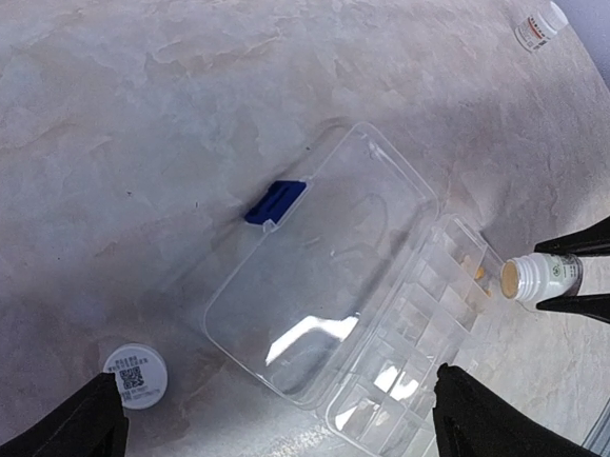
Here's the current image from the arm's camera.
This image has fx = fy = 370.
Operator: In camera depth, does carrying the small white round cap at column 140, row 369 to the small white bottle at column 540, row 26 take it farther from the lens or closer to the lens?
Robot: farther
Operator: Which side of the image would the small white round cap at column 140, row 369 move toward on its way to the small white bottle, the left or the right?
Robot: right
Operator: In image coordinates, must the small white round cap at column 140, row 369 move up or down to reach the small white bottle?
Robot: up
